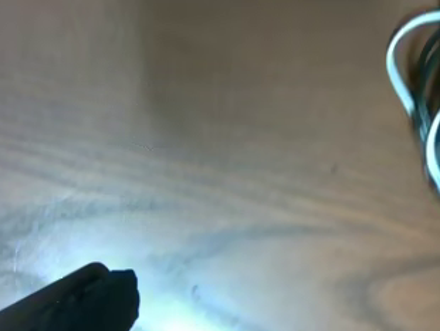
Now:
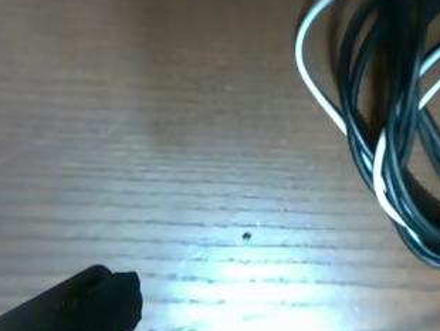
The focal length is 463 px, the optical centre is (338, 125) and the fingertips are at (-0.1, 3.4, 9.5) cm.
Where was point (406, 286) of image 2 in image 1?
[428, 229]
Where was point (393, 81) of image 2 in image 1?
out of view
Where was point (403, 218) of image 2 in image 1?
out of view
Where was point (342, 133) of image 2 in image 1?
[407, 113]
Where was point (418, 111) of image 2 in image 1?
out of view
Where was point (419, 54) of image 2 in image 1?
out of view
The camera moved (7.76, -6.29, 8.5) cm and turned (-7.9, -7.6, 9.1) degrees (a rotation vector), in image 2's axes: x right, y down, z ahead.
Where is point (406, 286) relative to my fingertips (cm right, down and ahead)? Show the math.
Same point in image 1: (428, 229)
Lens distortion: small
Corrected for the turn = (428, 229) rotated by (7.9, 7.6, -9.1) degrees = (502, 146)
Parallax in y = 146 - 286 = -140 px
Pixels from centre = 146 - 125 = 21 px
Depth = (focal length * move down - pixels from centre * move ahead) / parallax = (463 * (-6.29) - 21 * 8.5) / (-140) = (-2912.27 - 178.5) / (-140) = -3090.77 / (-140) = 22.1 cm
Right of the camera = (x - centre x) * depth / focal length = (406 - 338) * 22.1 / 463 = 3.2 cm
Down from the camera = (y - centre y) * depth / focal length = (286 - 125) * 22.1 / 463 = 7.7 cm
From the fingertips = (right, down, depth) - fingertips = (3.2, 7.7, 22.1) - (-0.1, 3.4, 9.5) = (3.3, 4.3, 12.6) cm
If I closed now, would that point be between the fingertips? no
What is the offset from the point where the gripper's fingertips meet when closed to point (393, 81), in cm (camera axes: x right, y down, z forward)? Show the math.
Same point in image 1: out of view, so can't triangulate
Depth: about 19.3 cm
Right of the camera = (x - centre x) * depth / focal length = (393 - 338) * 19.3 / 463 = 2.3 cm
Down from the camera = (y - centre y) * depth / focal length = (81 - 125) * 19.3 / 463 = -1.8 cm
From the fingertips = (right, down, depth) - fingertips = (2.3, -1.8, 19.3) - (-0.1, 3.4, 9.5) = (2.4, -5.2, 9.8) cm
If I closed now, would that point be between the fingertips? no
